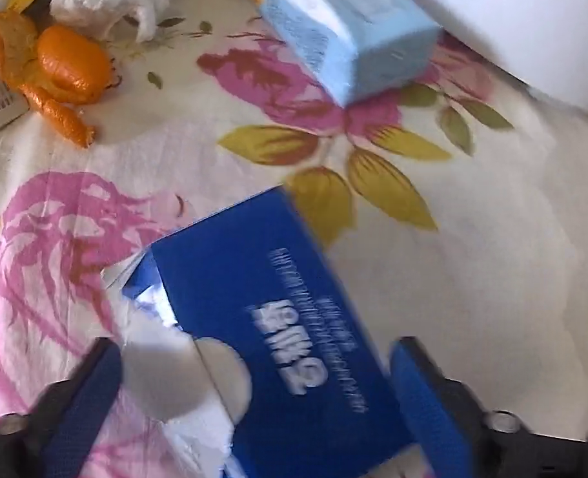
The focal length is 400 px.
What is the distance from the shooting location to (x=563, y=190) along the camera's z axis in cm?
15.8

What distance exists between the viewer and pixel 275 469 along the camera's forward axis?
0.299ft

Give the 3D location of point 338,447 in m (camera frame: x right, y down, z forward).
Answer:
(0.013, 0.056, 0.096)

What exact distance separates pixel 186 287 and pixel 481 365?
0.11 metres

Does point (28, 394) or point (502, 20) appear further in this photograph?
point (502, 20)

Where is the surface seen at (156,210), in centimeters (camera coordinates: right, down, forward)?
(-5.1, -1.1, 14.1)

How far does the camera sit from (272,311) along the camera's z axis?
107 millimetres

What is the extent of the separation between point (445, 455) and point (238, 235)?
7.9 centimetres

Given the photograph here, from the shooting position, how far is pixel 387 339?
13.0 cm

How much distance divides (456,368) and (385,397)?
0.136 ft

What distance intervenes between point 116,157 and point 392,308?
0.12m

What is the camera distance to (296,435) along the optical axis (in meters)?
0.10

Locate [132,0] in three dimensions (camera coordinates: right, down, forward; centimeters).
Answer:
(-7.2, -11.0, 14.8)

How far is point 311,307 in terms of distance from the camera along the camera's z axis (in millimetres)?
109

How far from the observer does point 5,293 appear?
125 millimetres

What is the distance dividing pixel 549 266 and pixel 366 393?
10.3 cm

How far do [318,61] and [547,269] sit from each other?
13.1 cm

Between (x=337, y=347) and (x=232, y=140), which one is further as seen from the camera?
(x=232, y=140)

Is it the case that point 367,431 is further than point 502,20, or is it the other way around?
point 502,20

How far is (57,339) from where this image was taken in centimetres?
12.1

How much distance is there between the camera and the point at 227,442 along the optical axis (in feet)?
0.31
